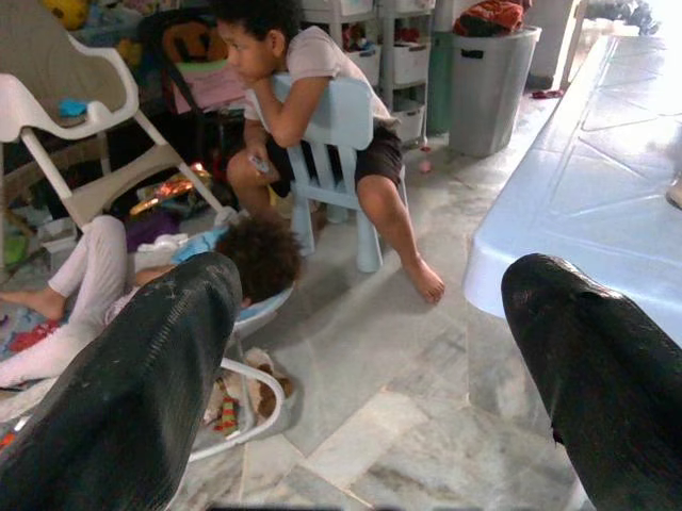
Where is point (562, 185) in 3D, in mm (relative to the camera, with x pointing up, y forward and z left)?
(50, 314, -157)

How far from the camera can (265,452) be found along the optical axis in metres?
0.89

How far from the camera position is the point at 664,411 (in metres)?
0.06

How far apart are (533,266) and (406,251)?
1089 mm

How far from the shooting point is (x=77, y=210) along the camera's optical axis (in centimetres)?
109.2

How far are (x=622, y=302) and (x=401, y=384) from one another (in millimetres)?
979

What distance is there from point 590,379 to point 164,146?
1468mm

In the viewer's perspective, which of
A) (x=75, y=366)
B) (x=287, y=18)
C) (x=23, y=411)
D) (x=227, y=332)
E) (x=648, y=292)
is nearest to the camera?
(x=75, y=366)

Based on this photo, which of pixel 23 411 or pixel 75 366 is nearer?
pixel 75 366

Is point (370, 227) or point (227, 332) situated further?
point (370, 227)

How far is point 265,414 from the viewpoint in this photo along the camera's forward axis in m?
0.92

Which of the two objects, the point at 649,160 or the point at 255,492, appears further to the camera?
the point at 255,492

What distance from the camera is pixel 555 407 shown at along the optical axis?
0.265 ft

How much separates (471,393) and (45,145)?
1.24 meters

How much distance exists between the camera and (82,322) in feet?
2.64

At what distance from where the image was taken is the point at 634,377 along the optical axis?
0.06m

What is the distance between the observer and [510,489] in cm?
81.0

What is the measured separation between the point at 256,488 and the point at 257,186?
2.444 feet

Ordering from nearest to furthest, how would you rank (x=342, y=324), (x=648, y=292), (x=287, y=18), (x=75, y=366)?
(x=75, y=366)
(x=648, y=292)
(x=287, y=18)
(x=342, y=324)

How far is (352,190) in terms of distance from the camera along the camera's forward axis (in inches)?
46.58

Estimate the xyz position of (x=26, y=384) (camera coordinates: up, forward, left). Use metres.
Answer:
(-0.235, 0.782, 0.577)

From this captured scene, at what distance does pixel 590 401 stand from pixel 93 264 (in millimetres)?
1022

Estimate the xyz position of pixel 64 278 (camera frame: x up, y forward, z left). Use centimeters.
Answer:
(-5.1, 93.3, 60.5)
